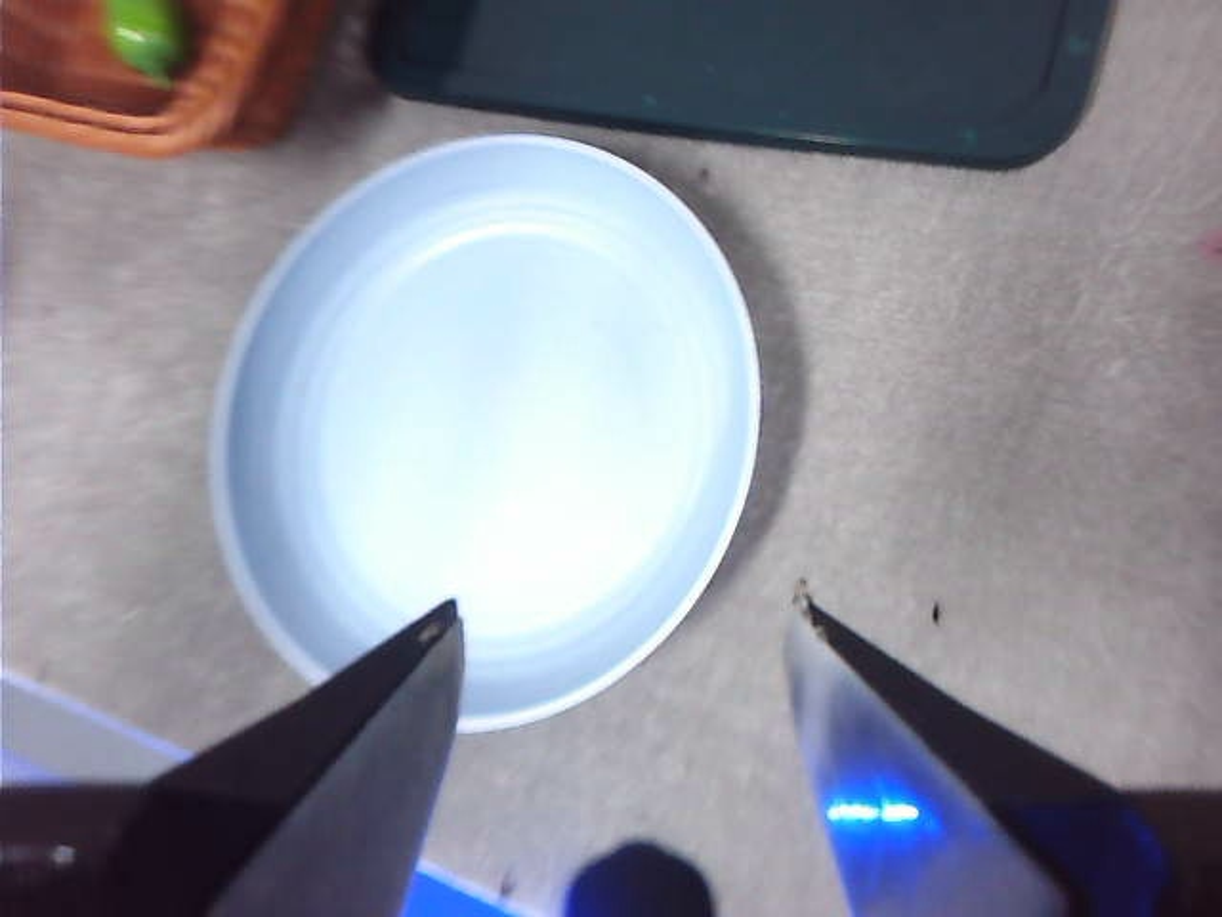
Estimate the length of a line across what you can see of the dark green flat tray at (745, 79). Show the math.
Physical size ~ 25.6 cm
Opposite edges: (384, 85), (1095, 85)
Apparent size = 1095 - 384 = 711 px
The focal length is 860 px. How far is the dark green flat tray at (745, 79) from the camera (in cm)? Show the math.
Distance from the camera = focal length * physical size / apparent size = 860 * 25.6 / 711 = 31.0 cm
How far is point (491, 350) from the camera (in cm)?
31.7
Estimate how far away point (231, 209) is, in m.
0.365
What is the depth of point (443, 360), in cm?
32.2
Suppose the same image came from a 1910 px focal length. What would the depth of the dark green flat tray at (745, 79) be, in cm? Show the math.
Distance from the camera = focal length * physical size / apparent size = 1910 * 25.6 / 711 = 68.8 cm
